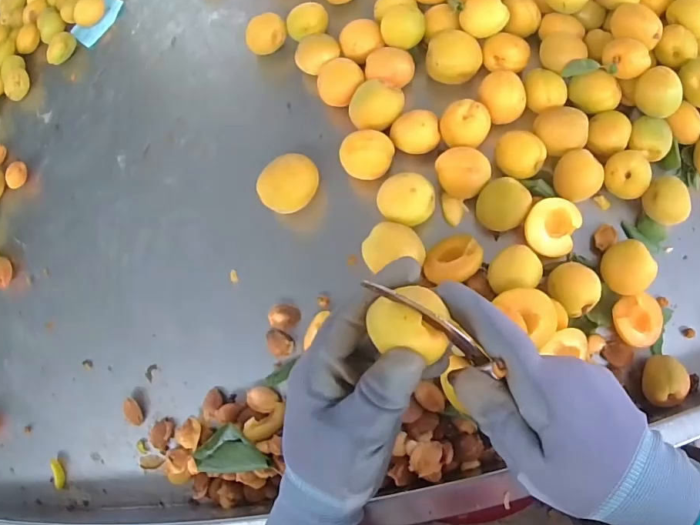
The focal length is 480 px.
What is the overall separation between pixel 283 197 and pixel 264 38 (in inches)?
7.14

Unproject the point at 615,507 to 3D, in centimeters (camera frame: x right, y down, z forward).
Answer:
(11.8, 11.8, 17.6)

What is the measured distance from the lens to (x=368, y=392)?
230mm

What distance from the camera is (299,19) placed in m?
0.43

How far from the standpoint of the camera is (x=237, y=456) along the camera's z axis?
13.87 inches

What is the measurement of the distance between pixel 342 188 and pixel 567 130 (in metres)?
0.20

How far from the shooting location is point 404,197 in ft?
1.20

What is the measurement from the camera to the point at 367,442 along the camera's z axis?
228 mm

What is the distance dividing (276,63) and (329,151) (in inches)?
4.97

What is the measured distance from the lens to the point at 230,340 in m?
0.41

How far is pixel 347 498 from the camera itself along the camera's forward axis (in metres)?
0.23

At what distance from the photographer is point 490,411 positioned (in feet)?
0.67

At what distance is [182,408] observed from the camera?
0.40 meters

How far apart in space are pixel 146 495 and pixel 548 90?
526mm

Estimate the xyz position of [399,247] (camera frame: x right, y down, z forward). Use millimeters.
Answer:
(38, -12, 365)

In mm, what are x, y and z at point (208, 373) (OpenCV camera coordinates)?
(-131, 93, 402)
